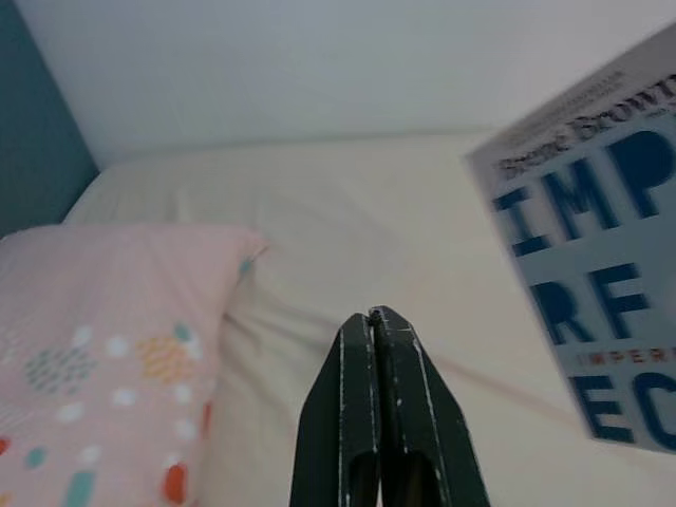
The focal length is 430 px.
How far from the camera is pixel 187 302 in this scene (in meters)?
0.509

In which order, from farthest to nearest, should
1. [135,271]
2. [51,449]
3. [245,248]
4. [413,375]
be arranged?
[245,248], [135,271], [51,449], [413,375]

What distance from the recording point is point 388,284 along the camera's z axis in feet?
2.048

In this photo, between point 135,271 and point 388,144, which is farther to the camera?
point 388,144

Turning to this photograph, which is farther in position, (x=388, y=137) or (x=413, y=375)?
(x=388, y=137)

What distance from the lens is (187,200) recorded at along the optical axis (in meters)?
0.799

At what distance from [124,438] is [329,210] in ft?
1.599

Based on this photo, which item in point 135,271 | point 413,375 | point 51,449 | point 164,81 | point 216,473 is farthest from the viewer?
point 164,81

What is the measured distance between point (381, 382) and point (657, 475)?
49.6cm

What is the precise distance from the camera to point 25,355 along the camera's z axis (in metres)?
0.407

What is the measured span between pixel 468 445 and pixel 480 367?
483mm

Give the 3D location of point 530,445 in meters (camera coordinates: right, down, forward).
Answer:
(0.199, 0.202, 0.450)

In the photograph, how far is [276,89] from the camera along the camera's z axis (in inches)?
34.10

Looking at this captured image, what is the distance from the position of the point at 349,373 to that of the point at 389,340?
0.011m

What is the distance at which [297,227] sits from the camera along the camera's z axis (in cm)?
73.3

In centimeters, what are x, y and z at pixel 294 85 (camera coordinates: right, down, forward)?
(-9.5, -33.7, 86.3)

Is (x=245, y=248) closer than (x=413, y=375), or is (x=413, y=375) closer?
(x=413, y=375)

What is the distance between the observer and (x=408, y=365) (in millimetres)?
80

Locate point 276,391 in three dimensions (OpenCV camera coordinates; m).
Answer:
(-0.078, 0.164, 0.511)

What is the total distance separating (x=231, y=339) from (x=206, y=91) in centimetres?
53.7

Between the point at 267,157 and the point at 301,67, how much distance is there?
0.190m

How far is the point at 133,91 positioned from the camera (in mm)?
845

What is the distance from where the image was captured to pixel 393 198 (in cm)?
77.9
